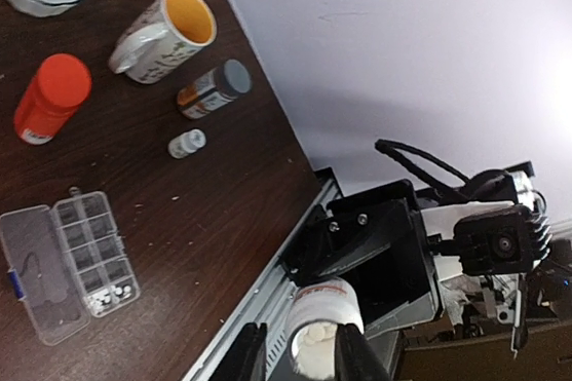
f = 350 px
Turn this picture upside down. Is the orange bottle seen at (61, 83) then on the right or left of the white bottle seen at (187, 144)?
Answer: right
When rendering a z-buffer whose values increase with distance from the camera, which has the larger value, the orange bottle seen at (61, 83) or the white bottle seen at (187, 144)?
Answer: the white bottle
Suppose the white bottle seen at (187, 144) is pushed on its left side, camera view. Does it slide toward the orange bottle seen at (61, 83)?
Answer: no
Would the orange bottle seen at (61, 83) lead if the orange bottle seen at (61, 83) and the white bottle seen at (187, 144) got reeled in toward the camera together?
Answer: yes
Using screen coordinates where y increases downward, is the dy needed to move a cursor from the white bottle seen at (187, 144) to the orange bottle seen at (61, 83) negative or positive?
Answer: negative
